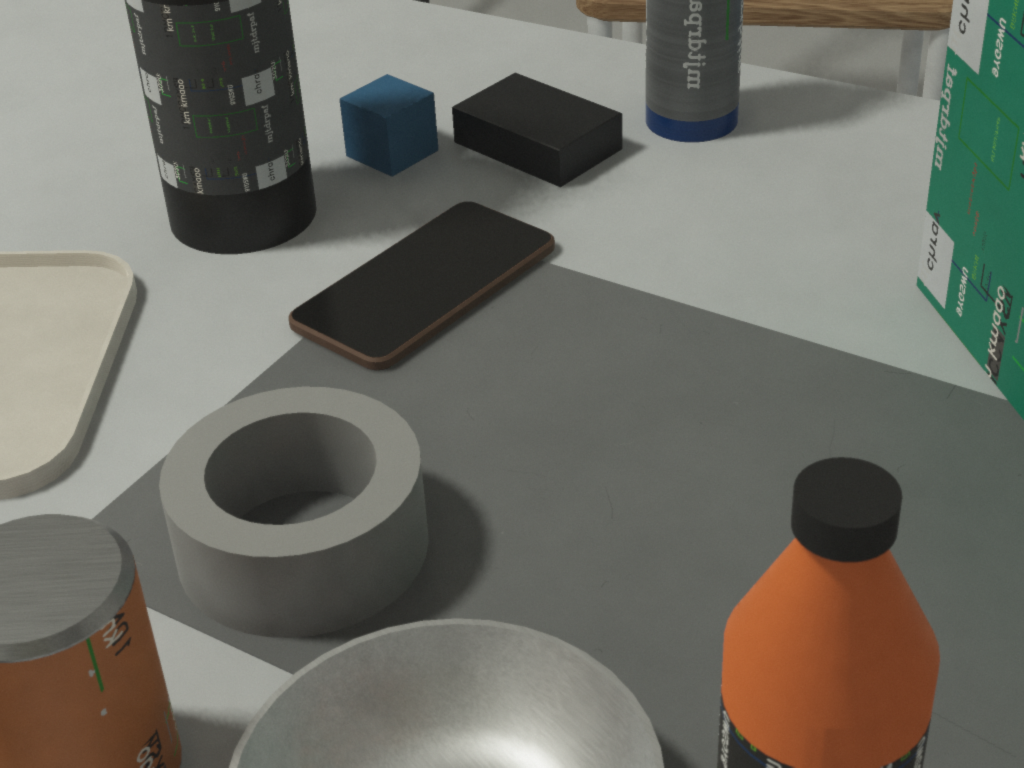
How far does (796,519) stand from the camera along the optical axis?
1.509 feet

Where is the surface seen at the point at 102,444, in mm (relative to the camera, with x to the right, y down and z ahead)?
(-204, 30, 818)

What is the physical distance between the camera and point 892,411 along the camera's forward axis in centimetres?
81.0

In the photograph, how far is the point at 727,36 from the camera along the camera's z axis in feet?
3.259

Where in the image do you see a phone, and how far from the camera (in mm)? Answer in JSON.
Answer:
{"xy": [420, 285], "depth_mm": 901}

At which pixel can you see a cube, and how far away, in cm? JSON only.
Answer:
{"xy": [389, 124], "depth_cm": 99.2}

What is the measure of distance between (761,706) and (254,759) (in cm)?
21.8

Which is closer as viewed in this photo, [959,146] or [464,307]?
[959,146]

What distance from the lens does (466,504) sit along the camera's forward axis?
769 millimetres

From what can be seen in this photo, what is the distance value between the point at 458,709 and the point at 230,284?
0.359 meters

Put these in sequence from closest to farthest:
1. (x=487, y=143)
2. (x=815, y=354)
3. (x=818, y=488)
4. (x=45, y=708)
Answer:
(x=818, y=488)
(x=45, y=708)
(x=815, y=354)
(x=487, y=143)

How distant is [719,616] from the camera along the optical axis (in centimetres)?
70.5

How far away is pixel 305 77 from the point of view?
1.125 m

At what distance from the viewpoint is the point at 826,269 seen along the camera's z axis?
2.994 feet

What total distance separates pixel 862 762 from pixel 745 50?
2.349 m

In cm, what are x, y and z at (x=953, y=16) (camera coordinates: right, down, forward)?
(21.4, -17.8, 79.5)

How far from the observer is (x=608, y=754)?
2.036 feet

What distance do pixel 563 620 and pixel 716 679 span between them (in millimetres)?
72
